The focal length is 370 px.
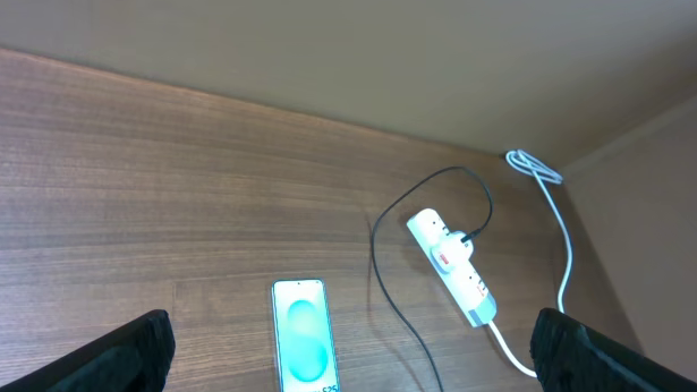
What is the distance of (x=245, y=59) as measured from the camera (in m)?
0.515

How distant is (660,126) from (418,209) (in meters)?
0.608

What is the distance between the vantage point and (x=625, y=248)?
842mm

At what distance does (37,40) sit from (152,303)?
0.343 m

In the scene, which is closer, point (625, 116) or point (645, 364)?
point (645, 364)

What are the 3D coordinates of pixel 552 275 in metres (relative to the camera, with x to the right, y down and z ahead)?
(0.433, 0.170, 0.766)

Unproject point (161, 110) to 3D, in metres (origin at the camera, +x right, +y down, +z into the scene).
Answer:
(-0.253, -0.116, 0.499)

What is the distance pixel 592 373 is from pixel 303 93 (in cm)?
57.2

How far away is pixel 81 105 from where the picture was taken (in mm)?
449

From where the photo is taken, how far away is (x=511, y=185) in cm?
85.6

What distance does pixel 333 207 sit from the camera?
565mm

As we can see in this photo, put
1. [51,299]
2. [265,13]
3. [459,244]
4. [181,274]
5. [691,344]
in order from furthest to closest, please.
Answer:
[691,344] → [459,244] → [265,13] → [181,274] → [51,299]

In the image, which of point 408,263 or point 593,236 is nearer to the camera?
point 408,263

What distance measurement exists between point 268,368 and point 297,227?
0.186 meters

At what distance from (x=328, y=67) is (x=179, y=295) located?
370 millimetres

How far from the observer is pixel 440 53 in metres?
0.562

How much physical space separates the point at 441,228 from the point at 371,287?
0.171 metres

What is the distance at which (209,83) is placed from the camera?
1.780 ft

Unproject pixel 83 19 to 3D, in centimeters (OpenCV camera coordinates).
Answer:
(-30.7, -20.4, 42.7)

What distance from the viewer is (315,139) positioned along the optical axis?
2.013 ft

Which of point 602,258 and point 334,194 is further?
point 602,258

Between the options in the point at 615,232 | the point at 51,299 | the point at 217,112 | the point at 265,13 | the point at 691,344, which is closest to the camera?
the point at 51,299

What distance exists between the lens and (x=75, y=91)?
0.454m
